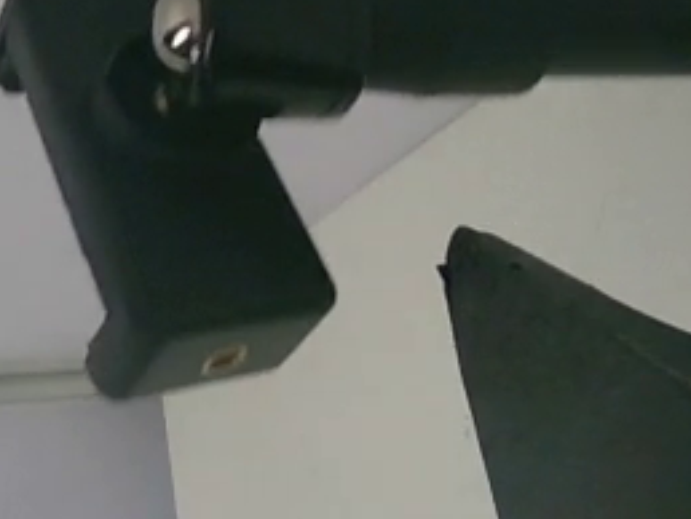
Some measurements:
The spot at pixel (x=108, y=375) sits 6.3 inches from the camera.
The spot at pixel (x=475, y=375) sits 5.7 inches from the camera.
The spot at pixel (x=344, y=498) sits 20.2 inches from the camera.
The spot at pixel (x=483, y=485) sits 16.2 inches from the camera.
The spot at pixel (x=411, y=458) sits 18.0 inches from the camera.
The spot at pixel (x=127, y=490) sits 31.7 inches from the camera.
